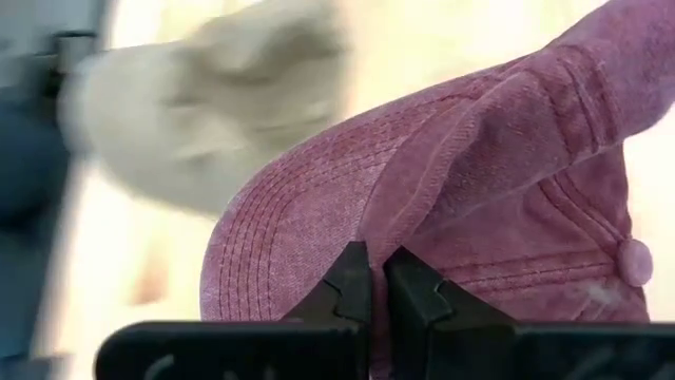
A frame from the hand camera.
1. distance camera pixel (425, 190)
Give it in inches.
3.9 in, roughly.
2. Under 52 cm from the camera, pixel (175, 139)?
Yes.
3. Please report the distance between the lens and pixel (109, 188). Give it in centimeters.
Approximately 29.0 cm.
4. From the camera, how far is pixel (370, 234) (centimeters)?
10.1 cm from the camera.
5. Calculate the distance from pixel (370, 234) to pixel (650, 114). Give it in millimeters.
It's about 97 mm.
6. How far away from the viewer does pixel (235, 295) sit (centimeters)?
Estimated at 11.8 cm.
